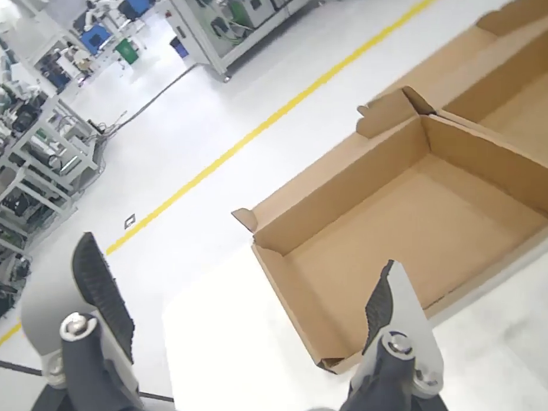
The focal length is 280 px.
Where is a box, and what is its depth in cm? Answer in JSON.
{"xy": [430, 192], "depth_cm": 39.8}
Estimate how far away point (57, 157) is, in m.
3.502
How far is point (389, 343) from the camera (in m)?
0.082
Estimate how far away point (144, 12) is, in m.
5.521
